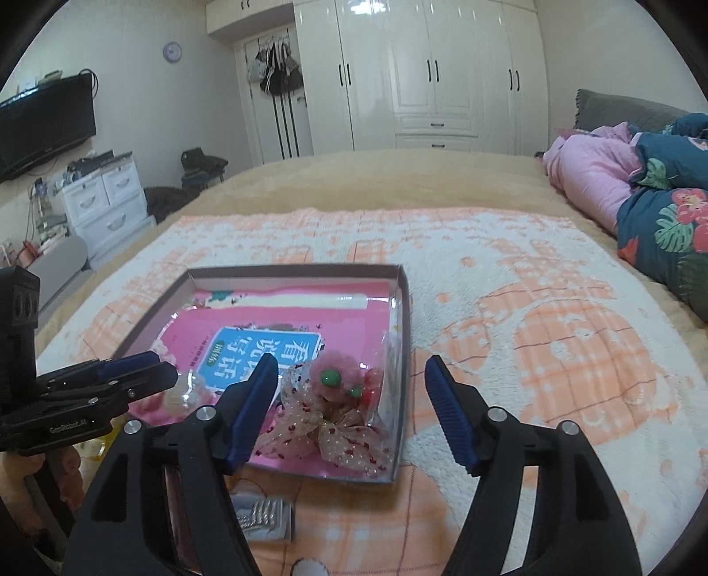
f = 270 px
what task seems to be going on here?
Packing or unpacking a box
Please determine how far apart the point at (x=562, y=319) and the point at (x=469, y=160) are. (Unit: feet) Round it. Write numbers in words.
four feet
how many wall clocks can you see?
There is one wall clock.
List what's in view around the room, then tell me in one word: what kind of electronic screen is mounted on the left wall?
TV
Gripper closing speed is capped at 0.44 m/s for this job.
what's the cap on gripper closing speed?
The gripper closing speed is capped at 0.44 m/s.
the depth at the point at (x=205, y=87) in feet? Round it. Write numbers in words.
six feet
